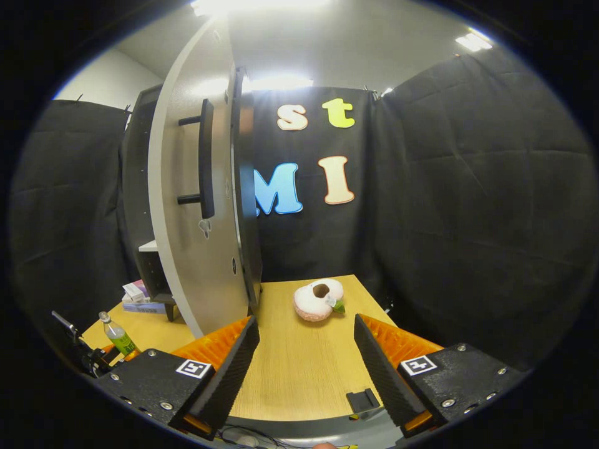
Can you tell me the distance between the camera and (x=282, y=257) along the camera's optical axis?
100.2 centimetres

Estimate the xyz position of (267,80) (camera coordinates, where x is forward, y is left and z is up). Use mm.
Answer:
(1153, 255, 1287)

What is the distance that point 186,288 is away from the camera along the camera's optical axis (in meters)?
0.169

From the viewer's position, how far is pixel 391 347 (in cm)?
8.9

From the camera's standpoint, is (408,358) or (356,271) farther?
(356,271)

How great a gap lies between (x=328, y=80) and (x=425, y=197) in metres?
1.209

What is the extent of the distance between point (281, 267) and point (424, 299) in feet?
2.370

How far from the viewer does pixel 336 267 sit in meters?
1.013

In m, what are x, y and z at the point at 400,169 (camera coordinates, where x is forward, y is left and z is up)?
(0.838, -0.486, 0.305)

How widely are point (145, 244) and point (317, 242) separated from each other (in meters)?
0.776

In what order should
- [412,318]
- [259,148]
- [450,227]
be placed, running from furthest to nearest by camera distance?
[259,148], [412,318], [450,227]

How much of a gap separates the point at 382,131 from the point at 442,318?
3.573 ft

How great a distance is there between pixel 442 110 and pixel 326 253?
38.19 inches

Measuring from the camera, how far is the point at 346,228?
0.996 m

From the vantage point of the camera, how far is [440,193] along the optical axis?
629 mm

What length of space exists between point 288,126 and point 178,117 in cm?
99.5

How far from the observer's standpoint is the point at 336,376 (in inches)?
12.89

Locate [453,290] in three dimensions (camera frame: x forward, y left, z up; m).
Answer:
(0.549, -0.588, -0.284)

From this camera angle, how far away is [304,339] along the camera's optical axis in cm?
47.9

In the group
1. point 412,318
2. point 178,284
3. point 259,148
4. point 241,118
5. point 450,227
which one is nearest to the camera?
point 178,284

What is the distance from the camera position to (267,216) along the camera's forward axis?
0.987m

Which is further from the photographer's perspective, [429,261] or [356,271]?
[356,271]

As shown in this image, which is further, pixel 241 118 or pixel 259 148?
pixel 259 148
